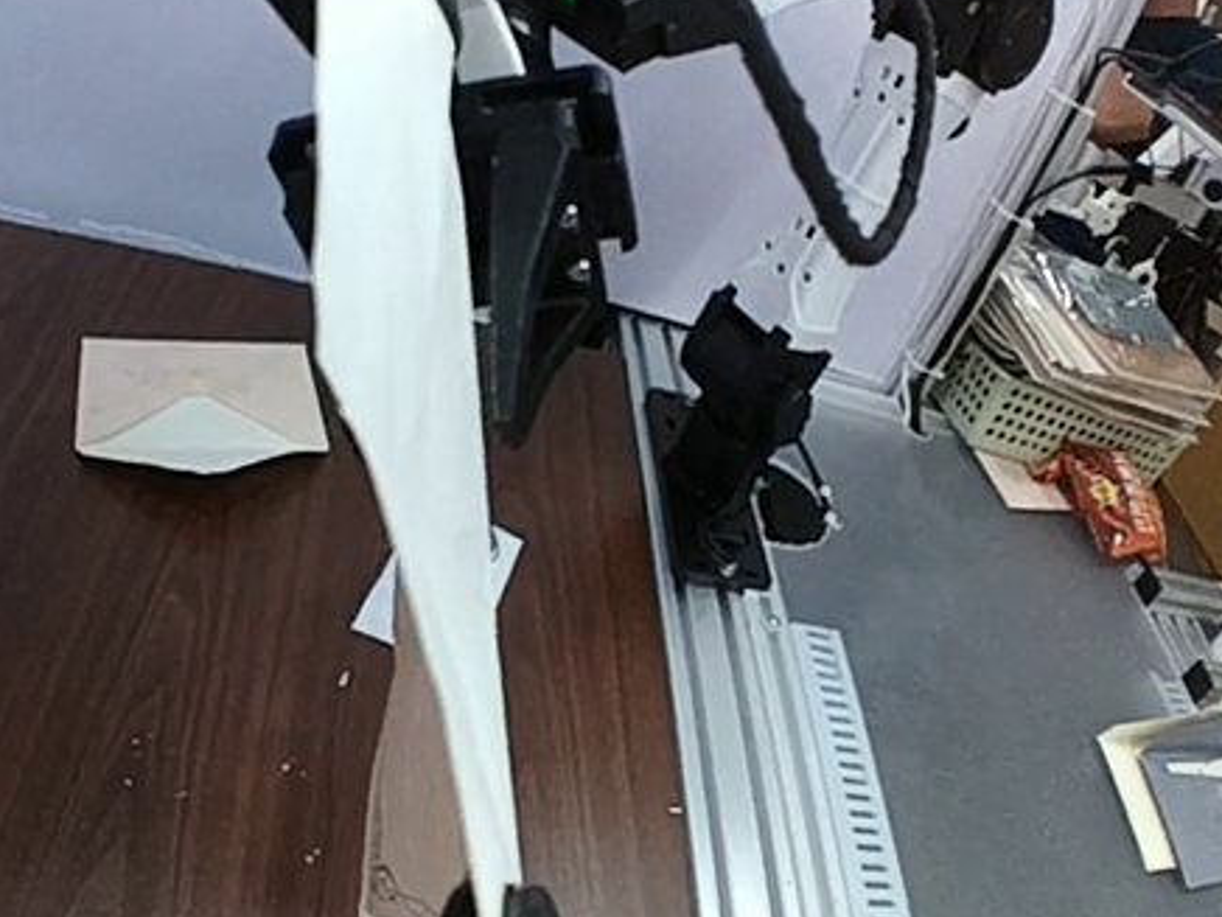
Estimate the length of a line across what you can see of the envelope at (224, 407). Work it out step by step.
Actual span ~ 16.1 cm
Endpoints: (80, 403), (321, 410)
Apparent span = sqrt((321 - 80)**2 + (410 - 403)**2) = 241 px
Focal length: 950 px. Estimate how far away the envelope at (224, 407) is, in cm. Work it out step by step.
Depth = focal length * actual span / apparent span = 950 * 16.1 / 241 = 63.5 cm
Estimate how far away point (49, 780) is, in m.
0.378
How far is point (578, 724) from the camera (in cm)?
48.5
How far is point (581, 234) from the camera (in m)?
0.265
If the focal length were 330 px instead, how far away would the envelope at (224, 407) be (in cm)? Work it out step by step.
Depth = focal length * actual span / apparent span = 330 * 16.1 / 241 = 22.0 cm
